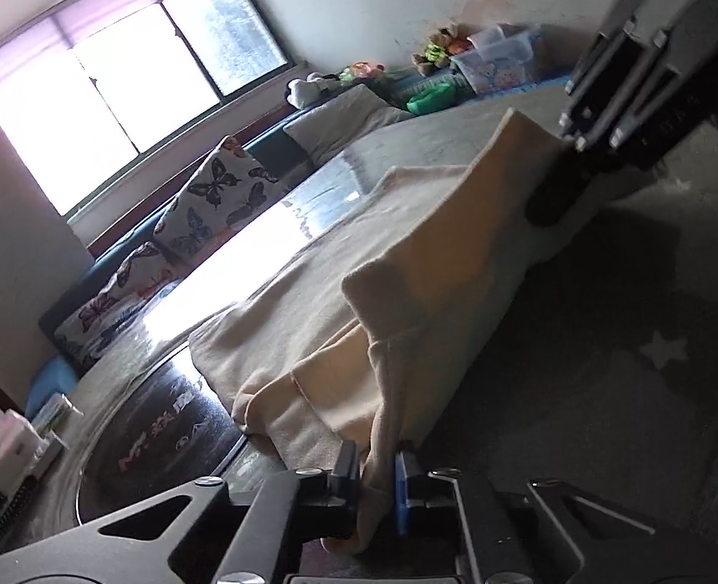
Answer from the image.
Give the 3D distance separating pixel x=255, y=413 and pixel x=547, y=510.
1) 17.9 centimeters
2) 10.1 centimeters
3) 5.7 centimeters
1)
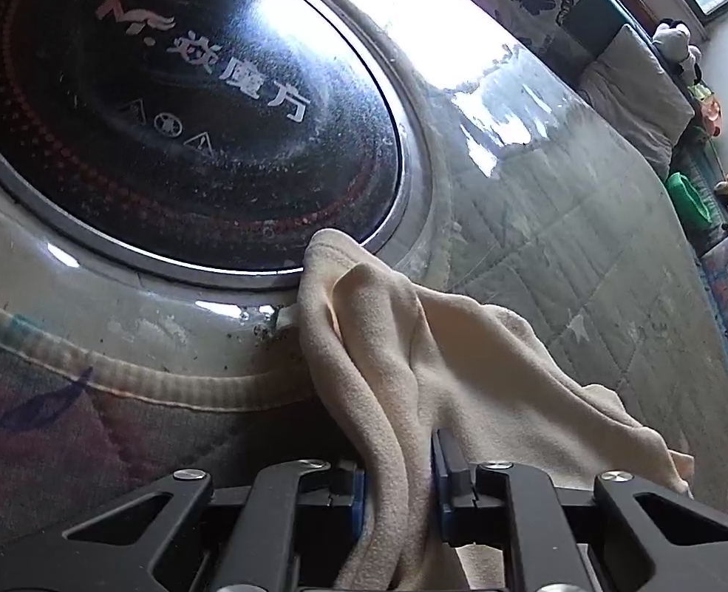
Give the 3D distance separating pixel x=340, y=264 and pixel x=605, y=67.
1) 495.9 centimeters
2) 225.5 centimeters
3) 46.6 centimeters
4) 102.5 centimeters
2)
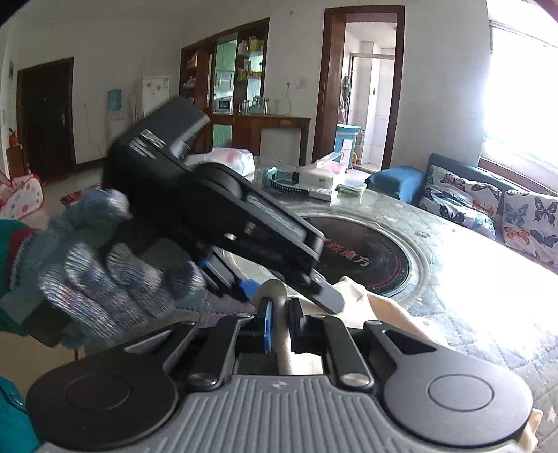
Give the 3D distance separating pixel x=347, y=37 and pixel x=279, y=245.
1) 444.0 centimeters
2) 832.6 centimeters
1)
